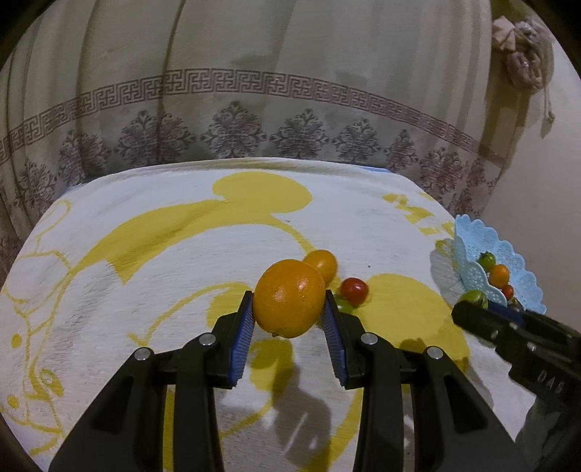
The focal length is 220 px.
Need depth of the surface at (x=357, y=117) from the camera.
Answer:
464 mm
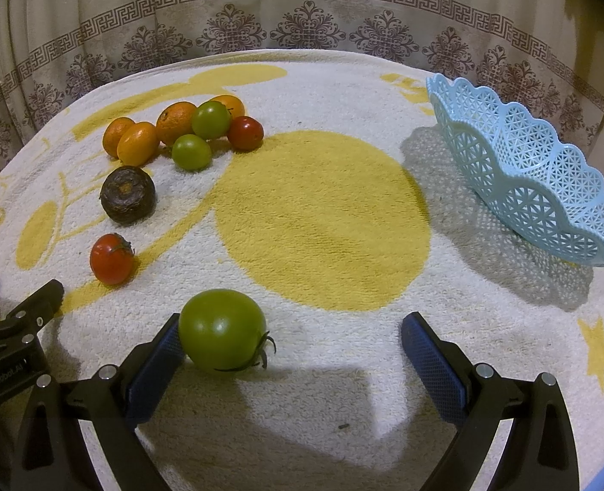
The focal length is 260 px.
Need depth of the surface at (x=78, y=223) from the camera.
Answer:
146 mm
